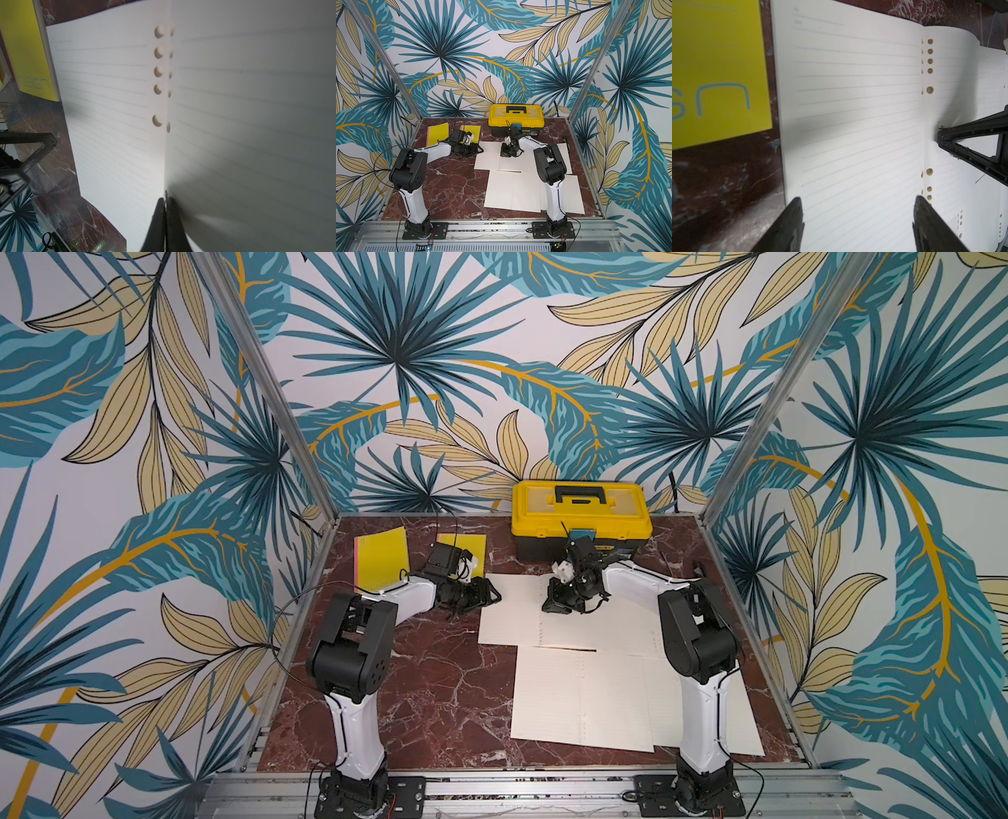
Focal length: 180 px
1. i need the depth for the notebook @ (852, 97)
5.4 inches
2. For the fingers to point straight at the notebook @ (852, 97), how much horizontal and vertical travel is needed?
0.2 inches left / 1.1 inches up
